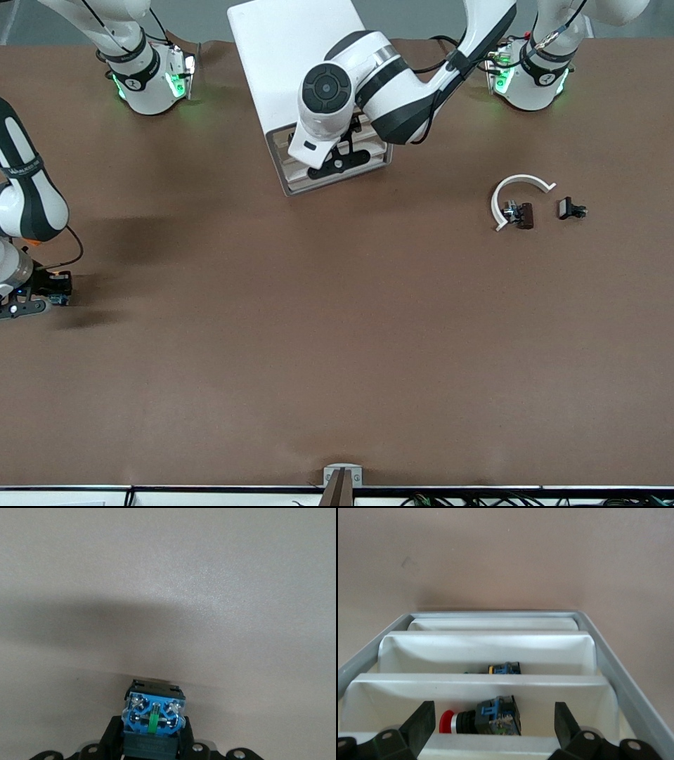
What's the depth to the button at (152, 715)? Round it. 13 cm.
What's the depth to the point at (33, 581)? Round it. 15 cm.
What's the depth to the point at (188, 745)? Round it. 12 cm.
What's the depth to the point at (90, 625)? Round it. 16 cm.
